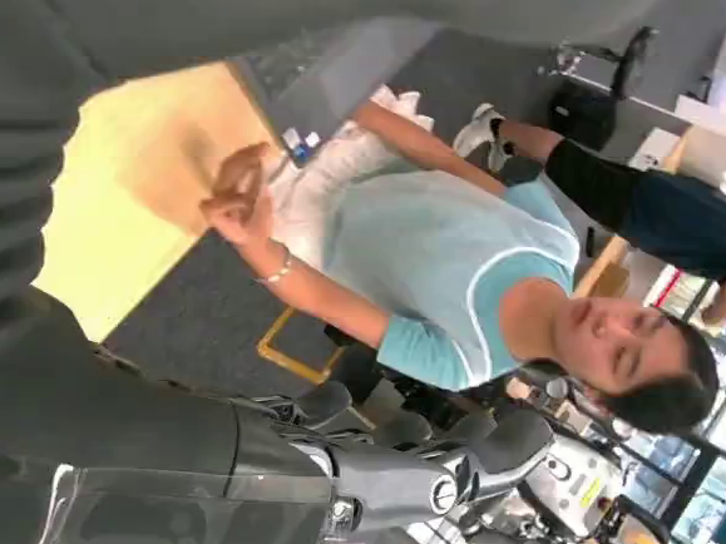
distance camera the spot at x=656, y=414 694 mm.
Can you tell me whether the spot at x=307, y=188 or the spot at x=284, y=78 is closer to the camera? The spot at x=284, y=78.
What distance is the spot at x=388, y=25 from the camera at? 670 mm.
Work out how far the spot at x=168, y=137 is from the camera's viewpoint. 555 mm.
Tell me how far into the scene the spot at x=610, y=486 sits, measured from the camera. 1829 mm.
